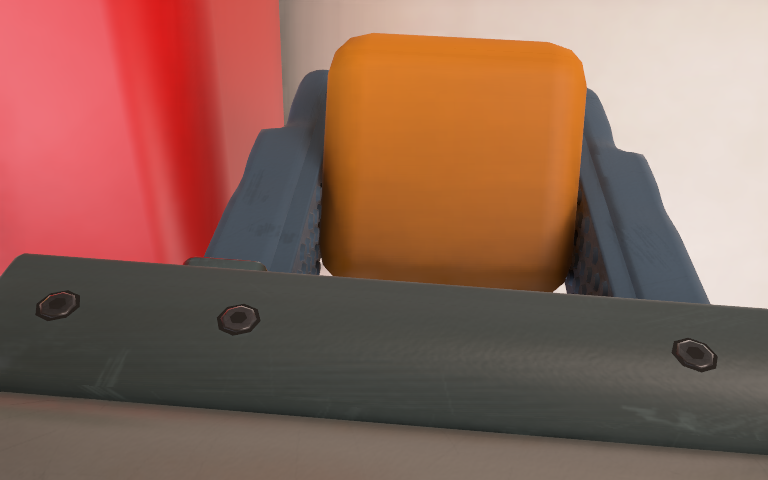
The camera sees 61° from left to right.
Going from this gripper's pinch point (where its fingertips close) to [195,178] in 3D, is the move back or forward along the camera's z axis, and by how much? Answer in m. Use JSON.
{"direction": "forward", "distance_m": 0.025}

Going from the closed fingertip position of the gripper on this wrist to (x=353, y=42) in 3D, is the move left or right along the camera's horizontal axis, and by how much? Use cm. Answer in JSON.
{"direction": "left", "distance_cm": 2.1}

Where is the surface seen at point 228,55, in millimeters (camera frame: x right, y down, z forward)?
(-44, -53, 186)

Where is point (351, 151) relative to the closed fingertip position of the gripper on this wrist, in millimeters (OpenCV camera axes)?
(-21, 15, -44)

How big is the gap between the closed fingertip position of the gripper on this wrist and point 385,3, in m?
0.12

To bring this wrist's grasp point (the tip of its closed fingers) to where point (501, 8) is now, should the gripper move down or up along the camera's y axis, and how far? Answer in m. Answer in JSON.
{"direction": "up", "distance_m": 0.062}

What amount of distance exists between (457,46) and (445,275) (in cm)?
4.1

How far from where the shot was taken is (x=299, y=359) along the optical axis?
0.07 metres

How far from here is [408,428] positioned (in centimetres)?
6.4

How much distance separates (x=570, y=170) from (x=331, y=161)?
43 mm

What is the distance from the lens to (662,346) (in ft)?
0.24

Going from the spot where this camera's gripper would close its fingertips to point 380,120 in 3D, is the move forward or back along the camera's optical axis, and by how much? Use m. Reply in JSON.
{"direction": "back", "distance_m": 0.045}

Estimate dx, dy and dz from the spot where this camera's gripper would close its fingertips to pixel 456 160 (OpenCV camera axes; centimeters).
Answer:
(-0.2, 1.7, -4.6)

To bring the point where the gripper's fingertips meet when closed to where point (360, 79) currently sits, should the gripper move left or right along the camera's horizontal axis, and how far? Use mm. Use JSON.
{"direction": "left", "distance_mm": 19}

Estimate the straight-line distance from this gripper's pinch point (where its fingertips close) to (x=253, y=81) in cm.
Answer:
8.6

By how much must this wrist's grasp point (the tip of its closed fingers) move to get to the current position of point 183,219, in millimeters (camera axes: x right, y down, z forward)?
(-73, 25, 30)

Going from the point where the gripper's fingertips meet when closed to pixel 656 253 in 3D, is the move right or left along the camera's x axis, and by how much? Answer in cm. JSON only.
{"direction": "right", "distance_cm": 2.8}

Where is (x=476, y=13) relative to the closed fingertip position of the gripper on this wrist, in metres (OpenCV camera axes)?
(0.022, -0.061, 0.103)

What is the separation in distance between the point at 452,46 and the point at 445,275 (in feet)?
0.13

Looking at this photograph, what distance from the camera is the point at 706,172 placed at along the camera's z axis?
30.0 cm
